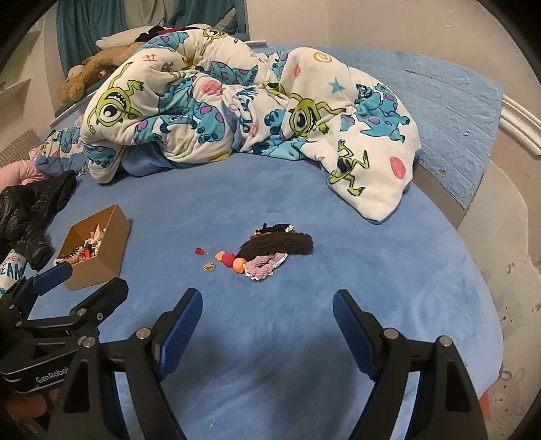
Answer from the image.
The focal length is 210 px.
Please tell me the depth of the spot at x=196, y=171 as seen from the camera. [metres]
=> The spot at x=196, y=171 sits about 0.625 metres away.
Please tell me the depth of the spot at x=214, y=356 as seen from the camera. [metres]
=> The spot at x=214, y=356 sits about 0.249 metres away.
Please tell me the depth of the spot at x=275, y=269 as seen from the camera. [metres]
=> The spot at x=275, y=269 sits about 0.341 metres away.
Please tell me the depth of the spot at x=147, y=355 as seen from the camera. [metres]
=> The spot at x=147, y=355 sits about 0.062 metres away.
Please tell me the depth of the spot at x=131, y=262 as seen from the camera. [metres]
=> The spot at x=131, y=262 sits about 0.389 metres away.
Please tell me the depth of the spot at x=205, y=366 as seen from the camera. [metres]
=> The spot at x=205, y=366 sits about 0.240 metres away.
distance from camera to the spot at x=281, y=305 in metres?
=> 0.296 metres or so.
